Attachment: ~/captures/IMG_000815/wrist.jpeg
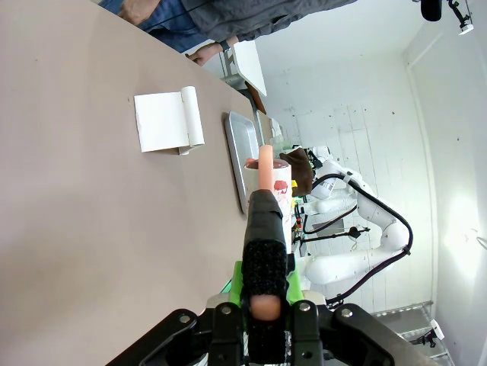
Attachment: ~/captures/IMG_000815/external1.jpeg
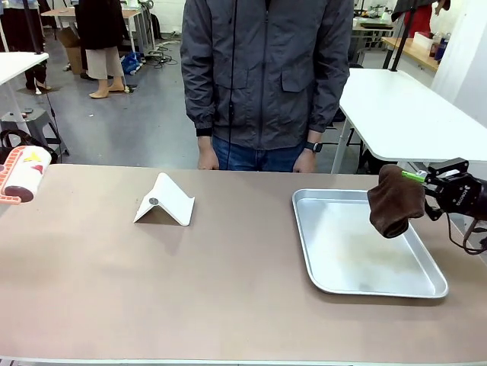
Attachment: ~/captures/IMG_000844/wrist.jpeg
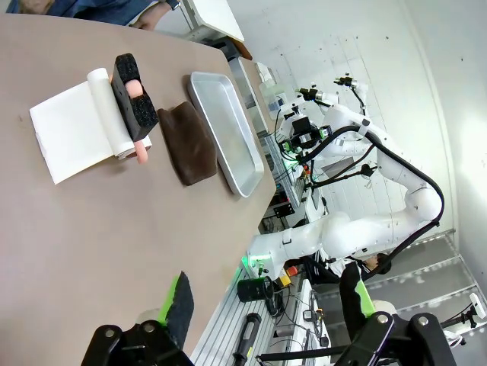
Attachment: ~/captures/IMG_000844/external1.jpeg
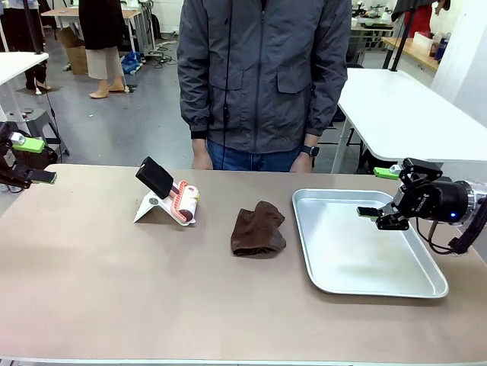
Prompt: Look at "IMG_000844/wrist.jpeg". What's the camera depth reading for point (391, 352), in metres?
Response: 0.09

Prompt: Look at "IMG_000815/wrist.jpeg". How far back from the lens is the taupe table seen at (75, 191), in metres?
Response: 0.30

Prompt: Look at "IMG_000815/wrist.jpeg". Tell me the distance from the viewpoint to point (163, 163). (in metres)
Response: 0.51

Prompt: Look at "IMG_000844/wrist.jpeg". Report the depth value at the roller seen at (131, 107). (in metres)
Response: 0.25

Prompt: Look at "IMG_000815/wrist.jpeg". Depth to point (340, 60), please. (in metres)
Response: 3.39

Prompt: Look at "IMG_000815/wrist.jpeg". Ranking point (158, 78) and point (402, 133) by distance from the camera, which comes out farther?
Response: point (402, 133)

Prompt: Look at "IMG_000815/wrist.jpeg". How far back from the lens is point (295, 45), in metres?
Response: 3.04

